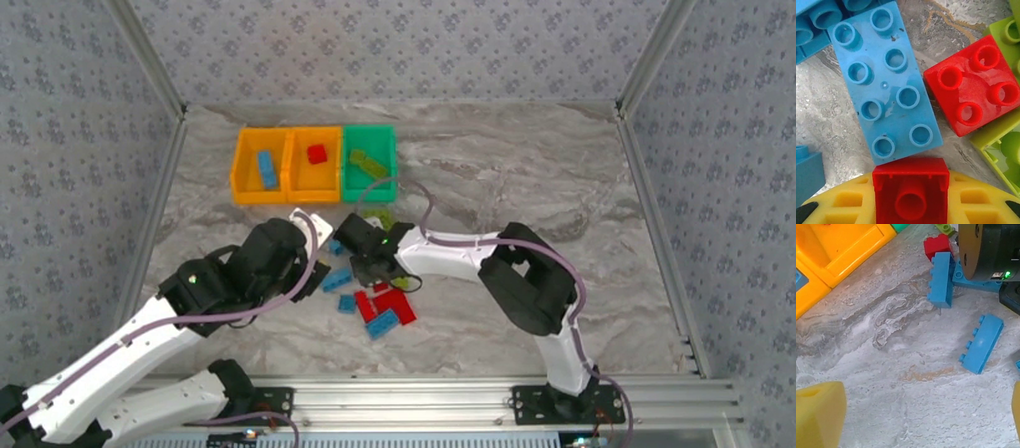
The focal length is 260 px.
jaw tip to the containers located at [852, 232] distance: 36.6 cm
